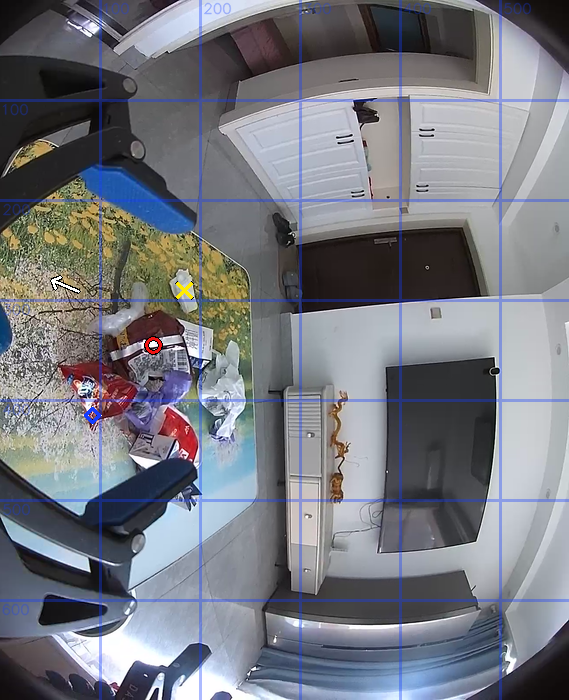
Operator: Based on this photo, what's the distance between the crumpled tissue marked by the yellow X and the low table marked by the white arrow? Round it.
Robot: 0.2 m
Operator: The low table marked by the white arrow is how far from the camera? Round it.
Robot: 0.2 m
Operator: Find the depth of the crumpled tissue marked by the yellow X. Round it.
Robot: 0.4 m
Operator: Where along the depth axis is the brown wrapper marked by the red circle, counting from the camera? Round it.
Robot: 0.3 m
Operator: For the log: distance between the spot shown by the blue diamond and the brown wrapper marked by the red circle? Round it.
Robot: 0.1 m
